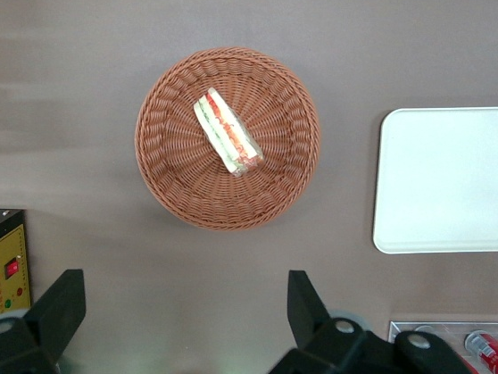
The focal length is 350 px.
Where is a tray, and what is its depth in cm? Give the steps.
Pixel: (437, 177)
Endpoints: (435, 109), (435, 252)
Size in the image = 252 - 109 = 143 px
True size ≈ 26.5 cm
Distance = focal length × true size / size in the image = 350 × 26.5 / 143 = 64.9 cm
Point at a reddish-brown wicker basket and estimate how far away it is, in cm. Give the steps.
Pixel: (181, 168)
Endpoints: (135, 138), (319, 138)
Size in the image = 319 - 135 = 184 px
True size ≈ 28.9 cm
Distance = focal length × true size / size in the image = 350 × 28.9 / 184 = 55.0 cm
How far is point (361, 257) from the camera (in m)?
0.646
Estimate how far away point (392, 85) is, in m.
0.585
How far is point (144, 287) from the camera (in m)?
0.657
